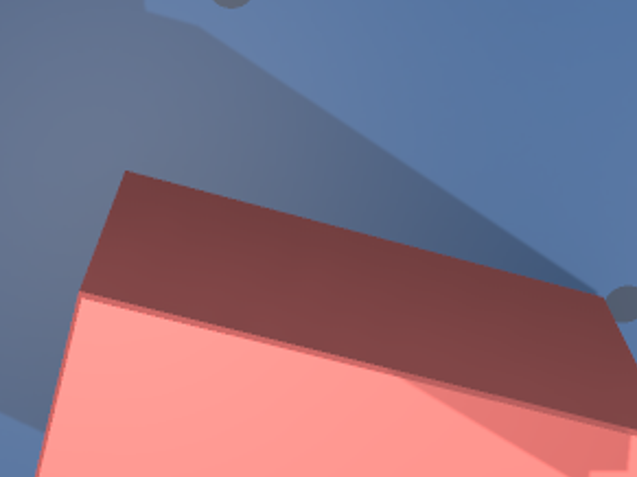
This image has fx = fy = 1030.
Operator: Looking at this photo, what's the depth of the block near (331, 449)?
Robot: Its depth is about 91 millimetres.
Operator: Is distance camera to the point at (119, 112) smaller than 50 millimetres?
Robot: No.
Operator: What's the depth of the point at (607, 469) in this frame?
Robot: About 92 millimetres.
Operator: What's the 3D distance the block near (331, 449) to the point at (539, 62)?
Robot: Approximately 42 millimetres.
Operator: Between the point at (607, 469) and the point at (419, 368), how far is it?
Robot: Around 19 millimetres, point to point.
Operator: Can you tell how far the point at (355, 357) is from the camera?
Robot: The camera is 87 millimetres from the point at (355, 357).
